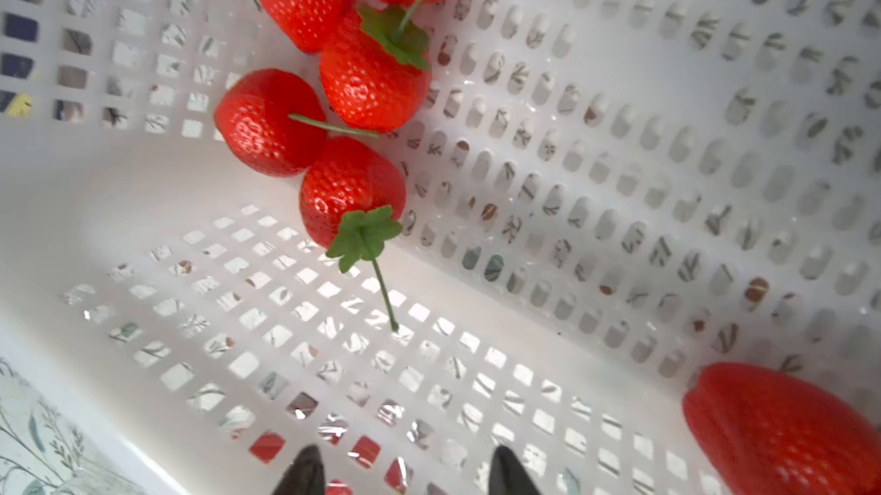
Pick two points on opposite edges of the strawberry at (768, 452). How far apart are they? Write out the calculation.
Physical span ~ 3.7 cm
Edge pixels: (734, 494), (821, 390)
Apparent span = sqrt((821 - 734)**2 + (494 - 390)**2) = 136 px
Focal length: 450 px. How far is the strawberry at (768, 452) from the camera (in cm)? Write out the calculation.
Distance from the camera = focal length * physical span / apparent span = 450 * 3.7 / 136 = 12.2 cm
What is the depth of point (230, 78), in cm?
18.3
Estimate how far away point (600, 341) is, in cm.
16.6
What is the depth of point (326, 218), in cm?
14.9
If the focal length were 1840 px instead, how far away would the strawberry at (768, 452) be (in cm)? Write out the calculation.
Distance from the camera = focal length * physical span / apparent span = 1840 * 3.7 / 136 = 50.1 cm
